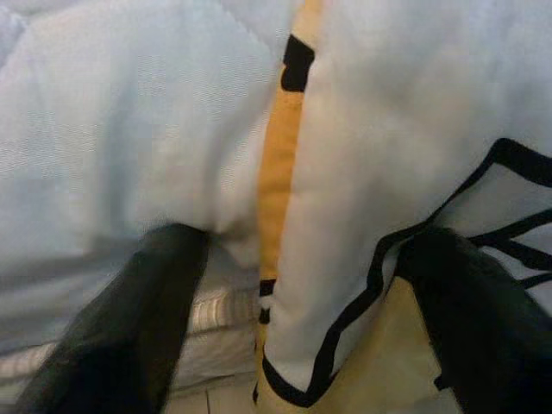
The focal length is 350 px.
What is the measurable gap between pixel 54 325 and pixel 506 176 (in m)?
0.134

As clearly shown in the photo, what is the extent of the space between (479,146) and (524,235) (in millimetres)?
38

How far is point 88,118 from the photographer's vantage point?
7.5cm

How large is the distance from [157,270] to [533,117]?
0.268 ft

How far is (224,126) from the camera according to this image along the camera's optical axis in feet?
0.257

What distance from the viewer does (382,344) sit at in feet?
0.354

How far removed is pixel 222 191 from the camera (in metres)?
0.085

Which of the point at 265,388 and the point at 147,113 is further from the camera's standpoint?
the point at 265,388

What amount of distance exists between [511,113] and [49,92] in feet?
0.314

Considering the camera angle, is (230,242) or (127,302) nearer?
(127,302)

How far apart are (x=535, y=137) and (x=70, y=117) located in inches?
3.86

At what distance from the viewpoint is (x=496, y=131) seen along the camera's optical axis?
0.232 ft

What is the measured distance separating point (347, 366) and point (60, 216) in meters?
0.094

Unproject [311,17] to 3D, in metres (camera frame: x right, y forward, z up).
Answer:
(0.006, 0.066, 0.036)

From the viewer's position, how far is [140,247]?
7.9cm

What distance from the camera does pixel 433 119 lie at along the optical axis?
0.067 m

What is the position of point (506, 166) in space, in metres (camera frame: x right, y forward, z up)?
(0.050, 0.077, 0.009)

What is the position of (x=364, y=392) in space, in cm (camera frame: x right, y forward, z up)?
(2.9, 12.0, -6.2)

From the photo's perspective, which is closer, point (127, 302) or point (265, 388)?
point (127, 302)

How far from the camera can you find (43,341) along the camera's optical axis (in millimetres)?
117

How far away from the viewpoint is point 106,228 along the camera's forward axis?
0.282 feet
